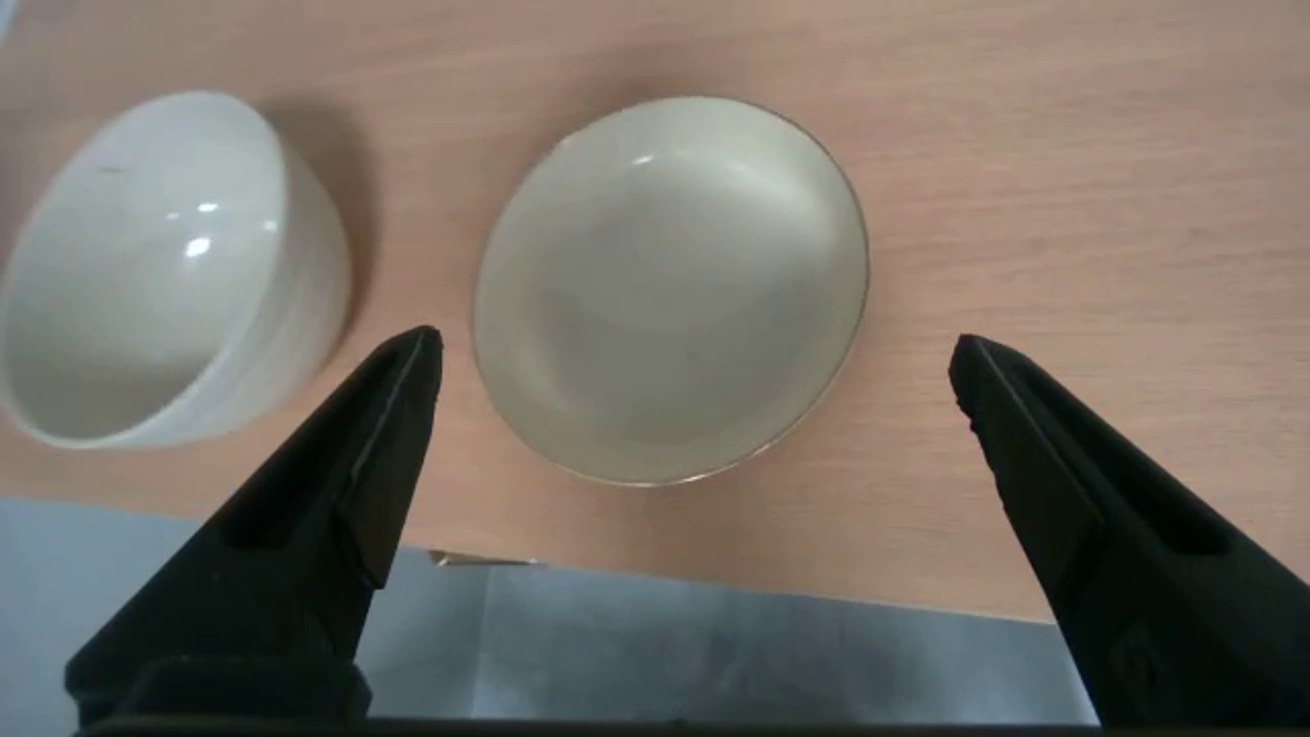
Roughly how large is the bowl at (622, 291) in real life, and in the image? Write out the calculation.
True span ≈ 14.5 cm
Edge pixels: (475, 291), (866, 291)
Span in pixels = 866 − 475 = 391 px
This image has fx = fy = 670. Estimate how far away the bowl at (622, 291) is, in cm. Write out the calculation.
Depth = focal length × true span / span in pixels = 670 × 14.5 / 391 = 24.8 cm
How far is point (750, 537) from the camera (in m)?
0.233
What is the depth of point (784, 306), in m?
0.241
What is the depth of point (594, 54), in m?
0.300
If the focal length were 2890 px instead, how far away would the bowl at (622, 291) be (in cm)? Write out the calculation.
Depth = focal length × true span / span in pixels = 2890 × 14.5 / 391 = 107.2 cm
